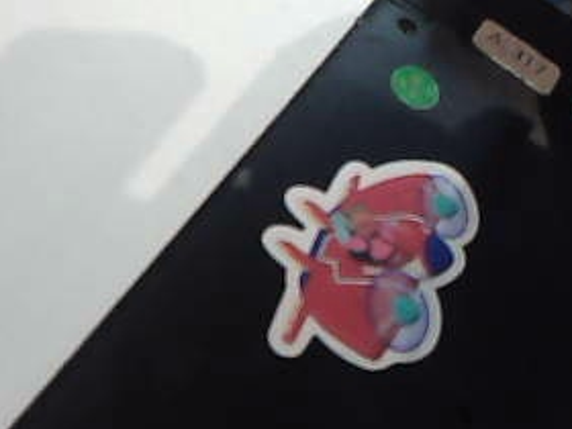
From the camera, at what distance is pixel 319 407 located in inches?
5.43

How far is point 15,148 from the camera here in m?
0.18

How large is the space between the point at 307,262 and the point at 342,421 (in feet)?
0.09

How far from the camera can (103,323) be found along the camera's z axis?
0.14m

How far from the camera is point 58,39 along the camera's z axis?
0.19 meters

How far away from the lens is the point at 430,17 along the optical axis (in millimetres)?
186

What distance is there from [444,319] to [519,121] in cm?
4.9

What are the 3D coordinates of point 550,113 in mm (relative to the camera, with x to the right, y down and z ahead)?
(53, -20, 184)

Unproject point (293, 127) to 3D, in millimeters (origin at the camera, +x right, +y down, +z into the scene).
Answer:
(1, -15, 164)

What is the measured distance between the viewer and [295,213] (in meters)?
0.15

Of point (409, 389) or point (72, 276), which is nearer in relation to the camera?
point (409, 389)

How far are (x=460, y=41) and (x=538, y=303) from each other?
0.06 m

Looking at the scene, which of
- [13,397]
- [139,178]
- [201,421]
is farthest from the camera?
[139,178]

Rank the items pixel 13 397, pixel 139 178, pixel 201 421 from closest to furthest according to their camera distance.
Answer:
pixel 201 421
pixel 13 397
pixel 139 178

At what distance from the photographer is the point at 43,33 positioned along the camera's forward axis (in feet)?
0.63

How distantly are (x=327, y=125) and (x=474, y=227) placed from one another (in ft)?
0.10

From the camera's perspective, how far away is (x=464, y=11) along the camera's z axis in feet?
0.62

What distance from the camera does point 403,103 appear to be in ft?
0.57

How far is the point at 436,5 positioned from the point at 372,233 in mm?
58

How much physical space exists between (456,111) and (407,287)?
4.1 cm

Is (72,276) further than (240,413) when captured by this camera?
Yes

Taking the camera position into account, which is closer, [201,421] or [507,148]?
[201,421]

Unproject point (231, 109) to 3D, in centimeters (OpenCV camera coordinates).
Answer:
(-1.2, -2.3, 19.9)
